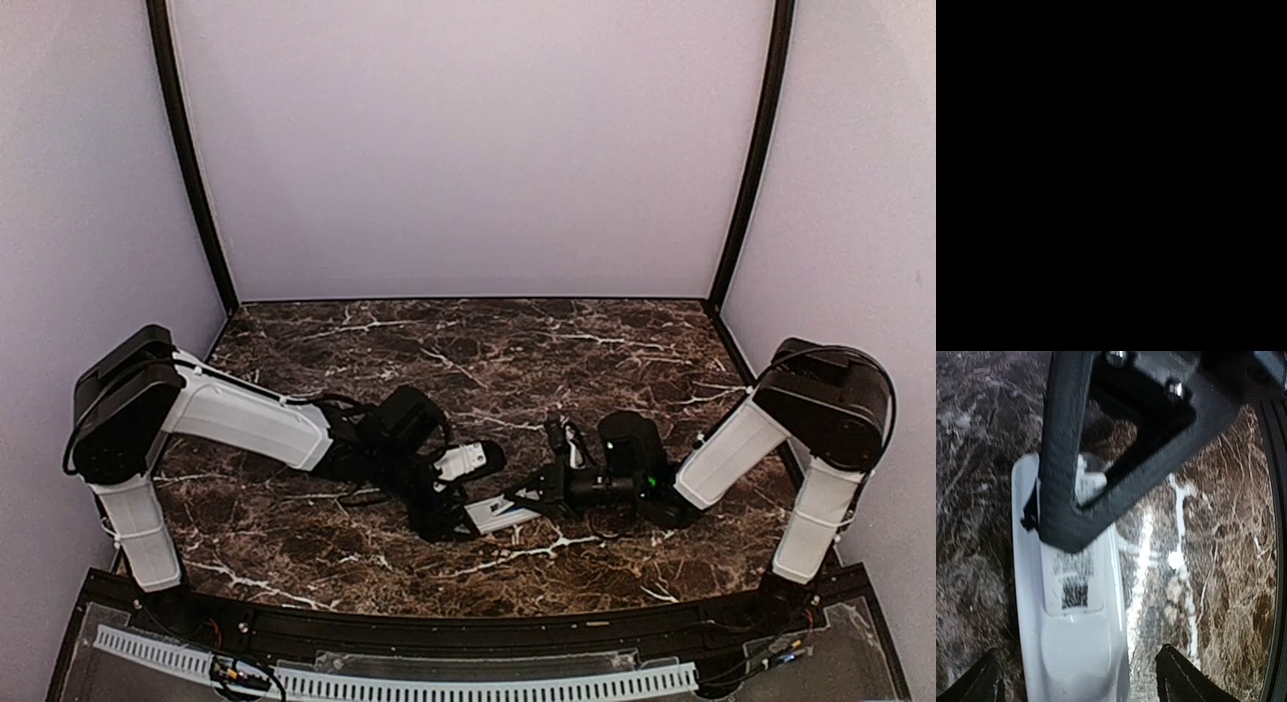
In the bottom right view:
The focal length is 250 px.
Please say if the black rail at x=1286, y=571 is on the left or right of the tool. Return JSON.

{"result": "right"}

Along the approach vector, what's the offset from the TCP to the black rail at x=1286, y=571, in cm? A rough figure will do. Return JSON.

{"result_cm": 6}

